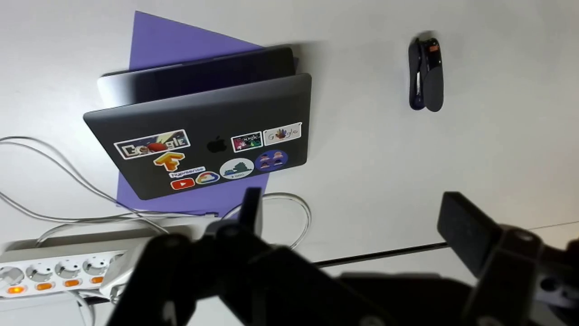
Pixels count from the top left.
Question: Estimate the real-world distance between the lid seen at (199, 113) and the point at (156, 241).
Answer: 37.4 centimetres

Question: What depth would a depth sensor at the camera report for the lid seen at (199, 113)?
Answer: 45.7 centimetres

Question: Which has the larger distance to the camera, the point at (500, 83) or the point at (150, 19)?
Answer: The point at (500, 83)

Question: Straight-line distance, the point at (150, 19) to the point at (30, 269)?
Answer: 44.8 centimetres

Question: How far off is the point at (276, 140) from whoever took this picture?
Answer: 54.7 centimetres

